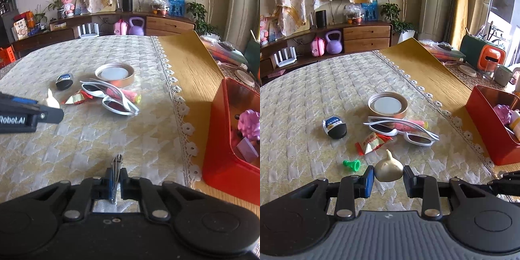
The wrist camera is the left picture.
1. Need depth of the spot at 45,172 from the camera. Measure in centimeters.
Its depth is about 16.6 cm.
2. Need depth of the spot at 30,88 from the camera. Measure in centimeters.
Its depth is about 29.5 cm.
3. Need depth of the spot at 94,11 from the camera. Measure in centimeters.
Its depth is about 137.6 cm.
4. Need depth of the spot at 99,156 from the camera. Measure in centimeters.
Its depth is about 18.7 cm.
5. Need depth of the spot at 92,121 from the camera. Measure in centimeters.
Its depth is about 22.6 cm.
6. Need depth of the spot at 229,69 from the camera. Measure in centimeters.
Its depth is about 40.6 cm.
